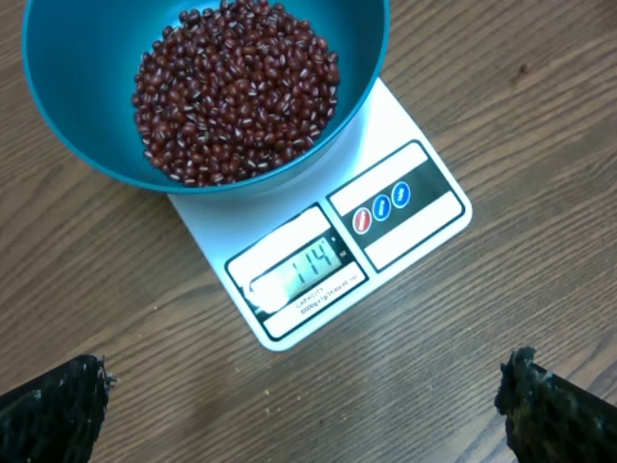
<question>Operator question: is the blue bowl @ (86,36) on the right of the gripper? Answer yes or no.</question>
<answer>no</answer>
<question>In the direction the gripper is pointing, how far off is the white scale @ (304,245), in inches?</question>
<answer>Roughly 5.9 in ahead of the tips.</answer>
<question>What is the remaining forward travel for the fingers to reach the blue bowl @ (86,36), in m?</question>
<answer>The blue bowl @ (86,36): 0.171 m.</answer>
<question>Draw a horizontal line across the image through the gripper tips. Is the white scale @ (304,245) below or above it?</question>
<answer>The white scale @ (304,245) appears above the gripper tips in the image.</answer>
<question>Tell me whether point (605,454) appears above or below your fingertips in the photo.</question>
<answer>Point (605,454) appears below the fingertips in the photo.</answer>
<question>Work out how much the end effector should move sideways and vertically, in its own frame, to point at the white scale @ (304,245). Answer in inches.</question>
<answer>Move 0.1 in left and 1.7 in down.</answer>
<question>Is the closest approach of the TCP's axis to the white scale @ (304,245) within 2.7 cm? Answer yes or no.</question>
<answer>no</answer>
